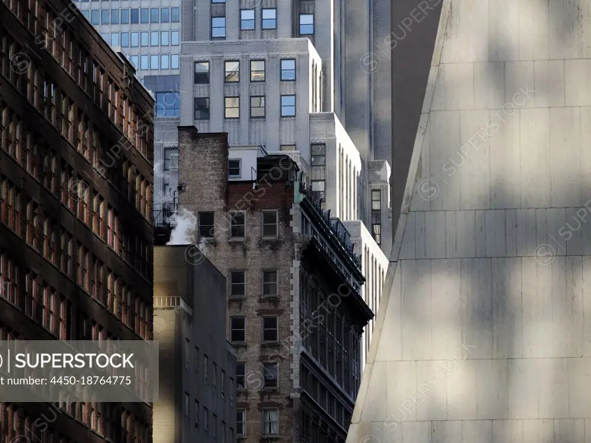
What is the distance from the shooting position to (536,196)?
216ft

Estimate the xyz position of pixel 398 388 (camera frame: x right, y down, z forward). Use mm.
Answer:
(3570, 5825, 64800)

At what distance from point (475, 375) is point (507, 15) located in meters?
13.1

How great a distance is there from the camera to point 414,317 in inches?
2578

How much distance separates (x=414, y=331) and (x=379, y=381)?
7.15ft

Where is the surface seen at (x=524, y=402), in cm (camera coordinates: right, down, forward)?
(791, 626, 6435)

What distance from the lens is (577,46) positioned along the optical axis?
66840 mm

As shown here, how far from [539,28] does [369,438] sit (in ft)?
52.4

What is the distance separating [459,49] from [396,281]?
8719 mm

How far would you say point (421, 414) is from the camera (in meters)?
64.4

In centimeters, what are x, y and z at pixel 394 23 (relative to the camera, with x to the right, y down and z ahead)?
(355, -708, 6661)

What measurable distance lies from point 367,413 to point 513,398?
5095 mm

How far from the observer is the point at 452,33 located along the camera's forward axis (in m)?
67.0

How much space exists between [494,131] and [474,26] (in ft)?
12.9

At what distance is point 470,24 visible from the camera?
67.1 metres

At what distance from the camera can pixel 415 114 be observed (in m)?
67.9

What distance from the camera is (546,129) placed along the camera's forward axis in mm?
66344

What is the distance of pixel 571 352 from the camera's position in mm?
64654
